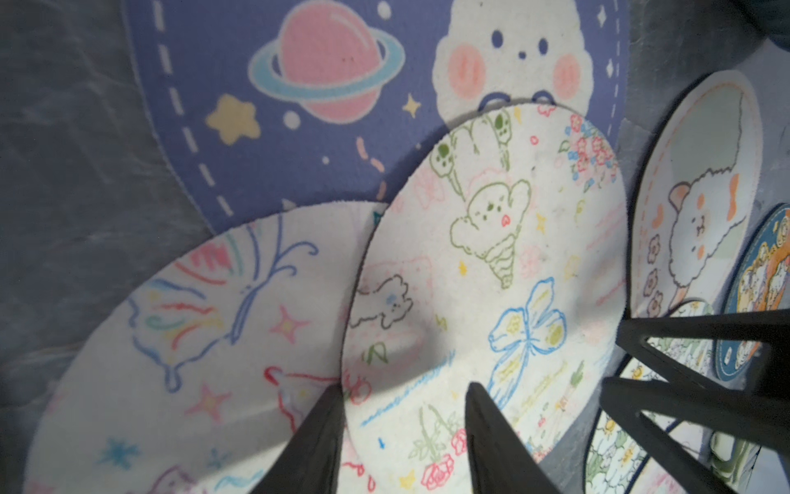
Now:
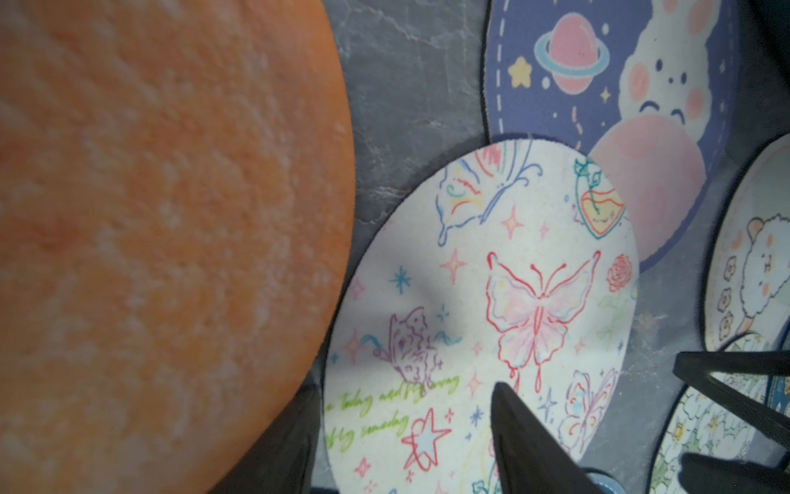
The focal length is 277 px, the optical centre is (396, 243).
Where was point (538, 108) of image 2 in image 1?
[291, 160]
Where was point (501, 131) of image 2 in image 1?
[229, 213]
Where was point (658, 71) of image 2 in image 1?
[497, 47]
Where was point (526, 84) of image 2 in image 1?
[252, 133]
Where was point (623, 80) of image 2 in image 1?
[438, 75]
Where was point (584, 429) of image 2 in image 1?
hidden
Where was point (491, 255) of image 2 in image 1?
[270, 370]
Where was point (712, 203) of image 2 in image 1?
[621, 186]
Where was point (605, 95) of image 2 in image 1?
[411, 106]
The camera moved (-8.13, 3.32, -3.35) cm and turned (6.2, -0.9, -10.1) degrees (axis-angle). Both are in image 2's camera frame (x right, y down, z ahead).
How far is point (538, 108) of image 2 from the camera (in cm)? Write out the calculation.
Same point in image 1: (291, 160)
Lens distortion: small, but non-square pixels can throw off triangulation
Depth by eye ~ 11.1 cm
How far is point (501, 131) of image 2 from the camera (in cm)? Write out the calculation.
Same point in image 1: (229, 213)
Lens distortion: small
Corrected for the turn = (229, 213) rotated by (-6.2, 0.9, 10.1) degrees = (242, 215)
Shift in x = 242 - 501 = -259 px
Pixels from centre = 242 - 396 = -154 px
Depth = (focal length * move right - pixels from centre * move ahead) / shift = (277 * (-8.13) - (-154) * (-3.35)) / (-259) = (-2252.01 - 515.9) / (-259) = -2767.91 / (-259) = 10.7 cm
